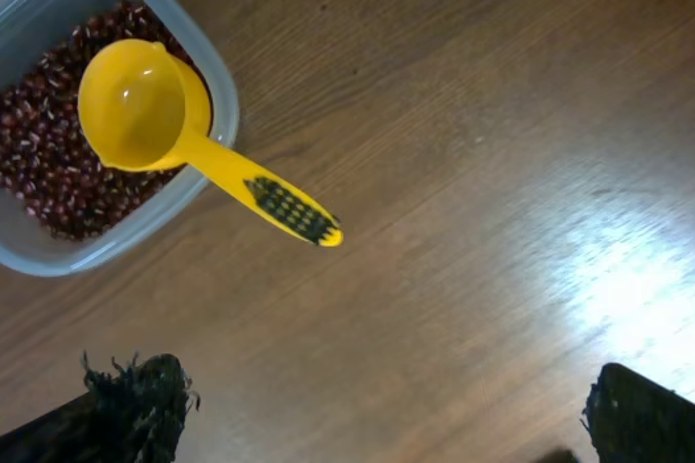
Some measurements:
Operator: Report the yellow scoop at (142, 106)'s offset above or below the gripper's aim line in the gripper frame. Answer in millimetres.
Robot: up 34 millimetres
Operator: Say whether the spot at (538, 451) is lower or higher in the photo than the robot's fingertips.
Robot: lower
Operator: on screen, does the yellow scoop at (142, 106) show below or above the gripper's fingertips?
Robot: above
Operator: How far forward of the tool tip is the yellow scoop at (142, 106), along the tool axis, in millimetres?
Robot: roughly 163 millimetres
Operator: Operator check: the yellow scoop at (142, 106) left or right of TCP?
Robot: left
